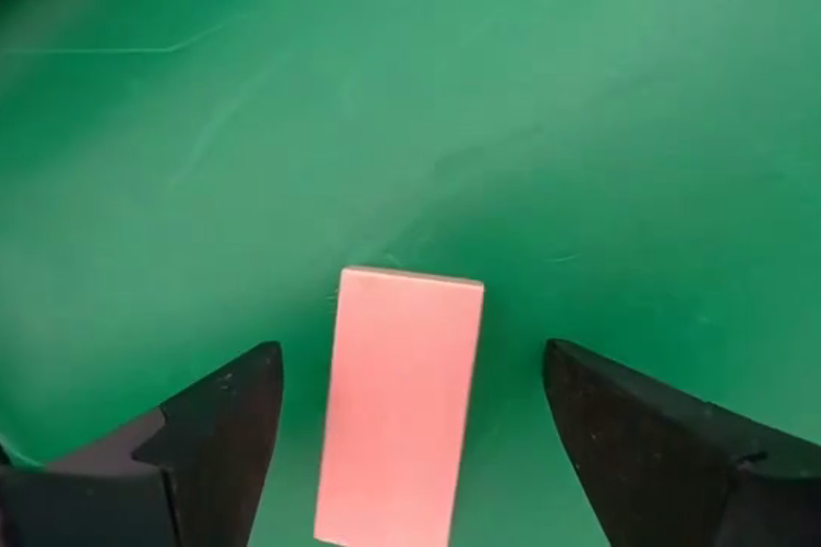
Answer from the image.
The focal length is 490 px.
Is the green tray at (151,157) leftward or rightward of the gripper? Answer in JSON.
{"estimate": "left"}

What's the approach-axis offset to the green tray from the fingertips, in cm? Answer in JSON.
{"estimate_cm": 3.2}

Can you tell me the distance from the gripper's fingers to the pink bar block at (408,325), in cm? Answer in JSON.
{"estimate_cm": 1.2}

